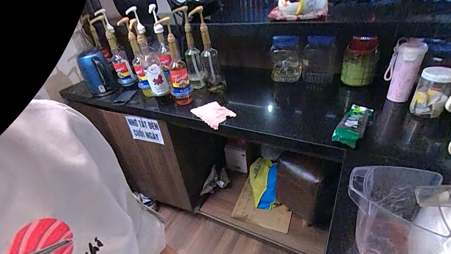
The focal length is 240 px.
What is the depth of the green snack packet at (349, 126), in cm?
81.3
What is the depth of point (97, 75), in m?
1.167
